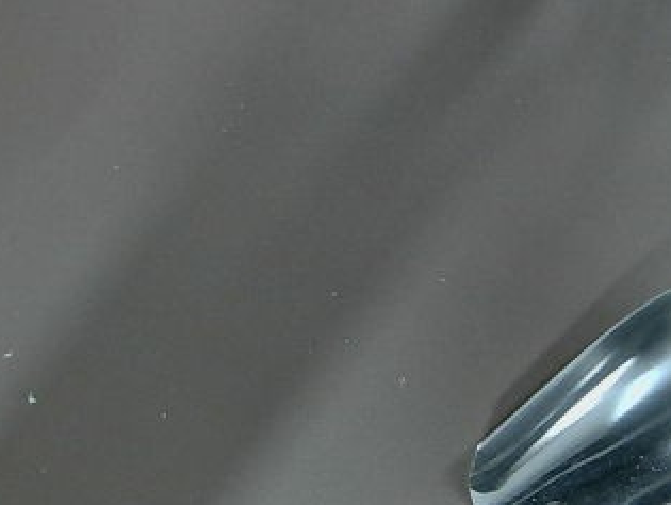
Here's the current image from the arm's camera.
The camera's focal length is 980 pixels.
Euclidean distance the spot at pixel (133,444) to the spot at pixel (145,290) (cm)	5.9
the spot at pixel (133,444) camera range (cm)	38.8
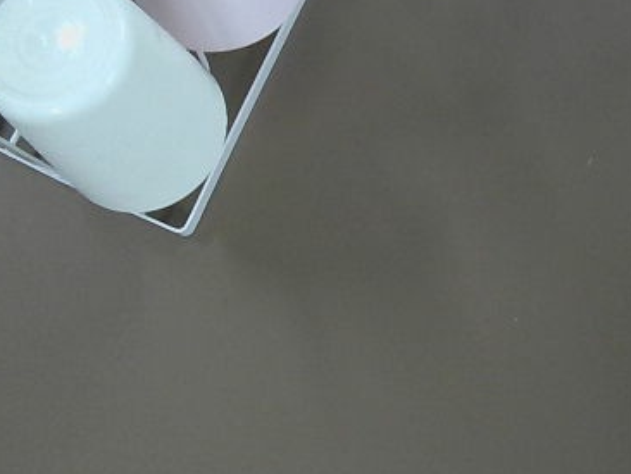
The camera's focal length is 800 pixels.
Euclidean distance the spot at pixel (150,12) to the spot at pixel (480,443) (cm)	25.4
the spot at pixel (537,421) camera range (cm)	39.5
